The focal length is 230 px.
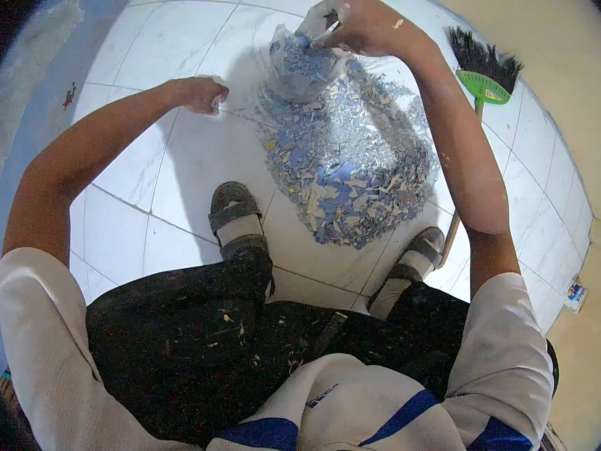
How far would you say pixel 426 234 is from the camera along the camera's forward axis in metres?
0.521

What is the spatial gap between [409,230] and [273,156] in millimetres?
364

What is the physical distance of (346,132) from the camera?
45.7cm

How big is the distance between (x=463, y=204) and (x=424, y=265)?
334 millimetres

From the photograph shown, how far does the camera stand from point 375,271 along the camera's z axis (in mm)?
556

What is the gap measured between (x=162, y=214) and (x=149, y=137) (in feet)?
0.641

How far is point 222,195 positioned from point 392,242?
41.4cm

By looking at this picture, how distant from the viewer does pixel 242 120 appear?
17.95 inches

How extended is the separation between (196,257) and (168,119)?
1.126 ft

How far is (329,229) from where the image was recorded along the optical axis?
0.517 meters

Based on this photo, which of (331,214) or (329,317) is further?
(331,214)

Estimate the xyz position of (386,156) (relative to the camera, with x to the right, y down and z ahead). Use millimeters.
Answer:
(179, -146, 451)

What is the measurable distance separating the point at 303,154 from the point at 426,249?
378 mm

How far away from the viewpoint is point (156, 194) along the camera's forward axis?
1.612ft

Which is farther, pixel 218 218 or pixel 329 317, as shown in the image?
pixel 218 218

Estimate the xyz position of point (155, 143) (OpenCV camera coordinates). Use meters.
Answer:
(-0.356, -0.198, 0.457)

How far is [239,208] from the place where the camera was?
481 mm

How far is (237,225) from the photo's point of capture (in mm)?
485

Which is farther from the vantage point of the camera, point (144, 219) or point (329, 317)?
point (144, 219)

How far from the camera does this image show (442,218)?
52.4cm

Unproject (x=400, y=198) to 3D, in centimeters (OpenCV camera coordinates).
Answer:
(22.5, -6.1, 48.6)
